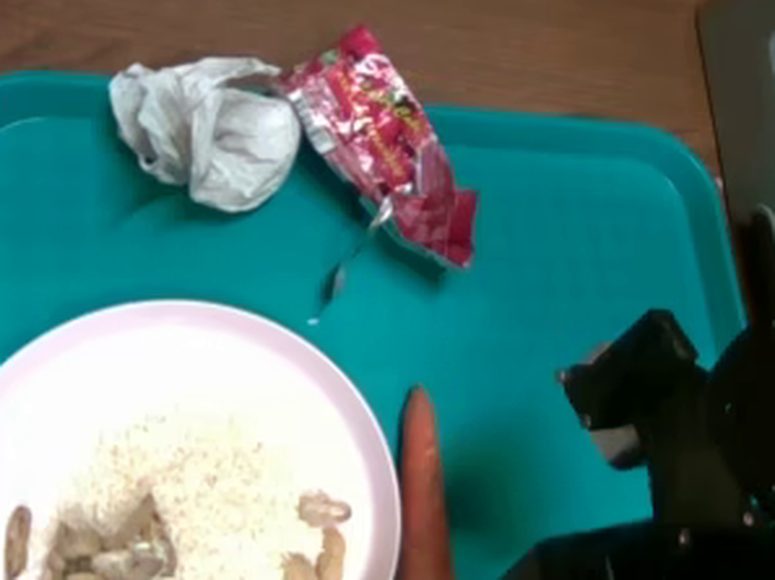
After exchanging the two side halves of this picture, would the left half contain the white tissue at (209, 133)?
no
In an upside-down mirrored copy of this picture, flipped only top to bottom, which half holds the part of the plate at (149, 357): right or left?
left
